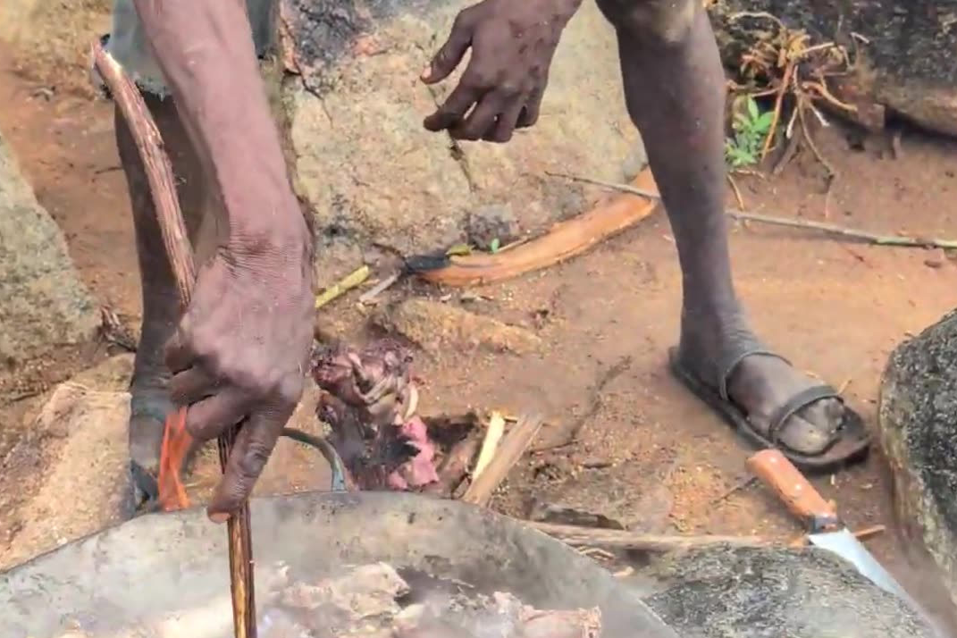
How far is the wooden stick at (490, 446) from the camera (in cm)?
292.8
